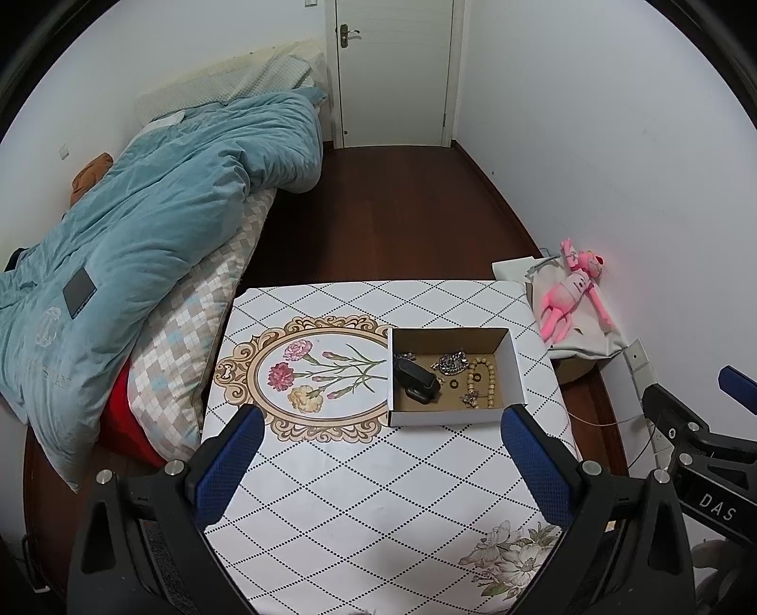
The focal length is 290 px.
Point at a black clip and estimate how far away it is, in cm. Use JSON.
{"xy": [417, 381], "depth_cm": 37.5}
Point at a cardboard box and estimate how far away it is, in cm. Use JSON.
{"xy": [451, 417], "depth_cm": 34.8}
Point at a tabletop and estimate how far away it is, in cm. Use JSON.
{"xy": [359, 492], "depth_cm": 33.1}
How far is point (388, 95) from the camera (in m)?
1.641
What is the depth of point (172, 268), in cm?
43.2
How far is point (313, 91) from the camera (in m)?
1.326
